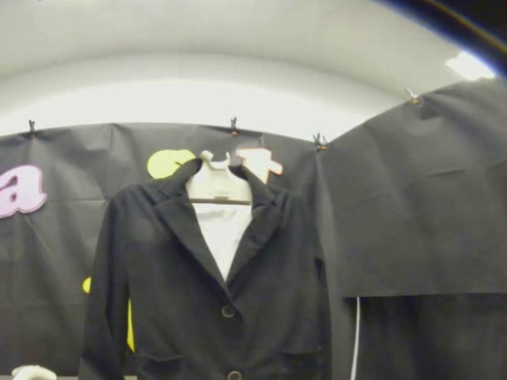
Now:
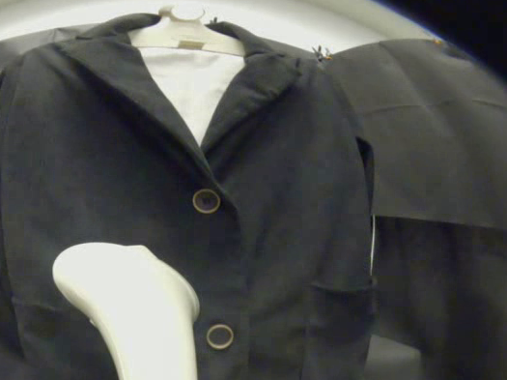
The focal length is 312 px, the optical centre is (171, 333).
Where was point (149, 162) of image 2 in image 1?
[202, 292]
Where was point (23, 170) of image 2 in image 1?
[140, 289]
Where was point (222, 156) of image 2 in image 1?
[236, 286]
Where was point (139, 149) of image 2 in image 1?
[198, 284]
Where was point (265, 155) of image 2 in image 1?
[258, 283]
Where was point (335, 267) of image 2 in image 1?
[296, 340]
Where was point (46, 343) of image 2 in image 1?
[151, 376]
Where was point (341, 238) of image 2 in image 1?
[299, 325]
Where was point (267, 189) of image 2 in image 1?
[259, 302]
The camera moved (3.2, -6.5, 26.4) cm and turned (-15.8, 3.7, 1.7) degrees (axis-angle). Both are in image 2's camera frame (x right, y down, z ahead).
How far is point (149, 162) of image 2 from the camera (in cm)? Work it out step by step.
Match in image 1: (202, 292)
Lens distortion: too large to triangulate
Depth ≈ 20.4 cm
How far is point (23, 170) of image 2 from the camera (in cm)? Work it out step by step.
Match in image 1: (140, 289)
Lens distortion: too large to triangulate
Depth ≈ 19.4 cm
